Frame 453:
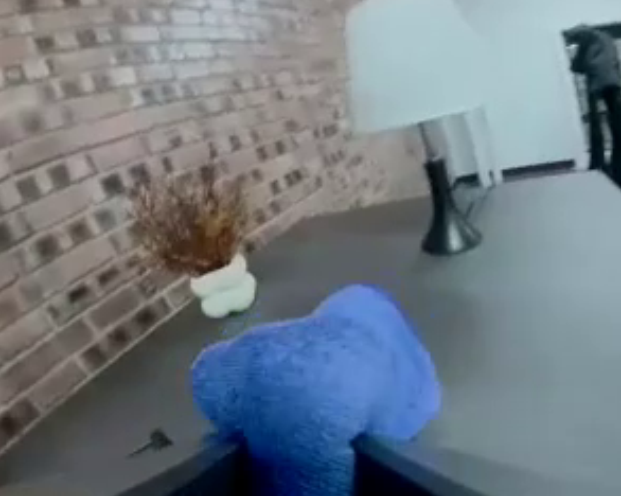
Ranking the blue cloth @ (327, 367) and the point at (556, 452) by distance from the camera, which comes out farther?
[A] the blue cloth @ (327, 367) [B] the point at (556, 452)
B
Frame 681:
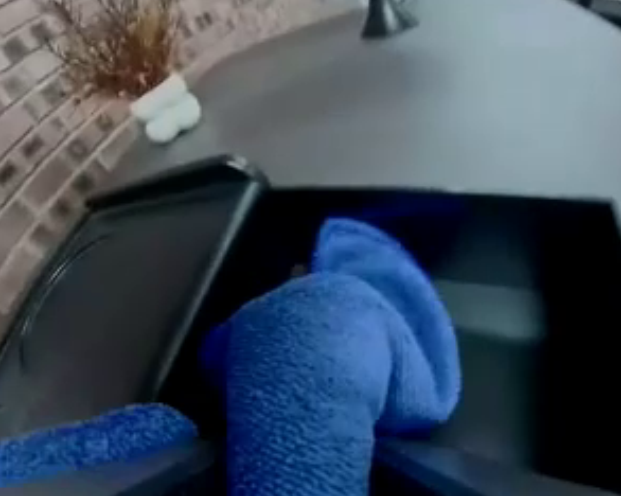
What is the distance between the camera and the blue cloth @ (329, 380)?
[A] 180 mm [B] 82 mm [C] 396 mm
B
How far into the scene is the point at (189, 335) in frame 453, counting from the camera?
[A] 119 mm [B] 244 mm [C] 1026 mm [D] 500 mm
D
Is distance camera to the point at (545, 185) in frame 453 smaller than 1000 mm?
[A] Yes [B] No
A
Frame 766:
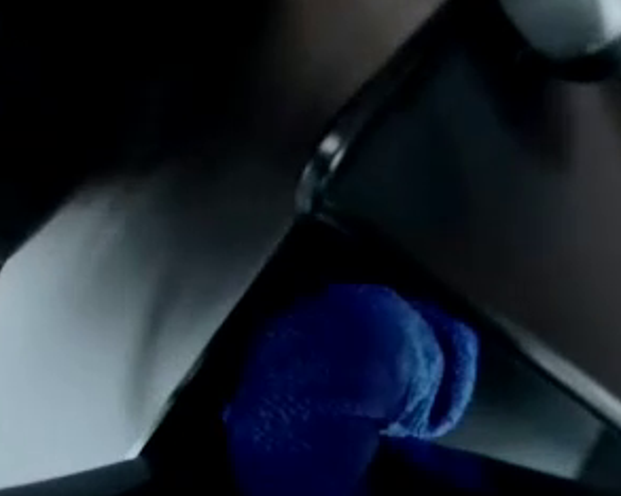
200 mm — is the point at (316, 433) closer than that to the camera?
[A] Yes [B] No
A
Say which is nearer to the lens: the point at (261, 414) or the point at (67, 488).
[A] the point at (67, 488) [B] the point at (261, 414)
A
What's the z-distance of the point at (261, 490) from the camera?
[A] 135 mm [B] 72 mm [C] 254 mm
B
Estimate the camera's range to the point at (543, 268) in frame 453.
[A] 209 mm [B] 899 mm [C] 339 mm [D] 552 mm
C
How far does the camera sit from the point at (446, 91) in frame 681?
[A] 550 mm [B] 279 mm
B
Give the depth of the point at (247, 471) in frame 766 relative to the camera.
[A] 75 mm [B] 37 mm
A
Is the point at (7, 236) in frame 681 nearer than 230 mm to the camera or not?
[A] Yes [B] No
B
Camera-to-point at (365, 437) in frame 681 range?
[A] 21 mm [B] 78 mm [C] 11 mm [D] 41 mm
B
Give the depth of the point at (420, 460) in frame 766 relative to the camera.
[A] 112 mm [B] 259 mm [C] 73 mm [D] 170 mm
C
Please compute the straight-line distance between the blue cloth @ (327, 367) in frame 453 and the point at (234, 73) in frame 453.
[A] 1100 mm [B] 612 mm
A
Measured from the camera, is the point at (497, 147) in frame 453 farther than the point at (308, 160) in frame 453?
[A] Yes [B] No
A
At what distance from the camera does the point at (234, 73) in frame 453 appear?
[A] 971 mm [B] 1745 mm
A
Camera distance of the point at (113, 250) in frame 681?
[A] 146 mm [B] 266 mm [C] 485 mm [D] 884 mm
A
